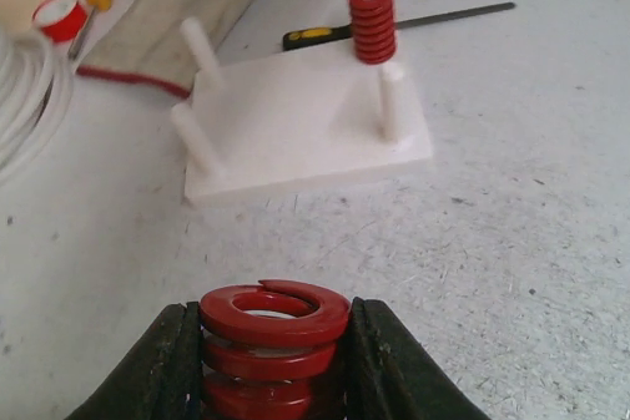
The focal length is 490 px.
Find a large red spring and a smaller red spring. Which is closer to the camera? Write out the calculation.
Large red spring: at (275, 384), depth ~ 8.4 cm
Smaller red spring: at (372, 16), depth ~ 31.5 cm
Compare the depths: 8.4 < 31.5
Closer to the camera: large red spring
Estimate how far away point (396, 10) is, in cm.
39.5
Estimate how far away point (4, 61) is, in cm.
38.5
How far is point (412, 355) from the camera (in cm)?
6.7
